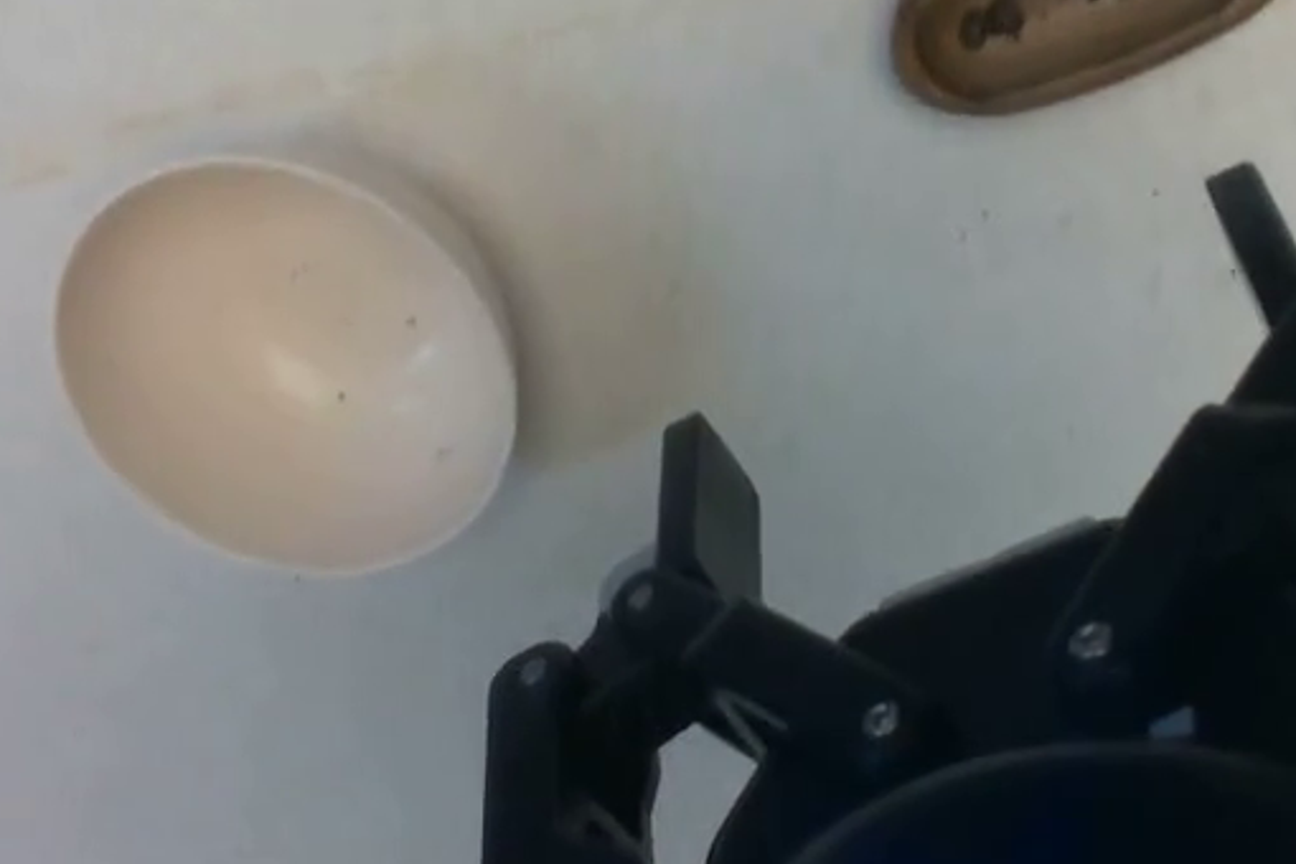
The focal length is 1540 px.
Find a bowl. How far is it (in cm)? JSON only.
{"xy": [278, 359], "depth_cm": 44.9}
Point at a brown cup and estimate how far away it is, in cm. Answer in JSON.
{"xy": [1078, 1], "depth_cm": 37.9}
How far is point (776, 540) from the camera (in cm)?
47.7
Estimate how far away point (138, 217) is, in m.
0.384
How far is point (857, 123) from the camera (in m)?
0.403
